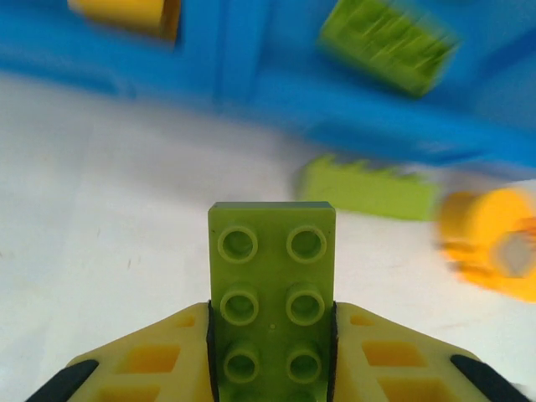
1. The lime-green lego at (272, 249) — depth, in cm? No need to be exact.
8 centimetres.
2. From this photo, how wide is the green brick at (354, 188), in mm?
21 millimetres.
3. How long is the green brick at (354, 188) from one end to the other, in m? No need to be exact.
0.07 metres.
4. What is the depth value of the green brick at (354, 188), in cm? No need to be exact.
16 centimetres.
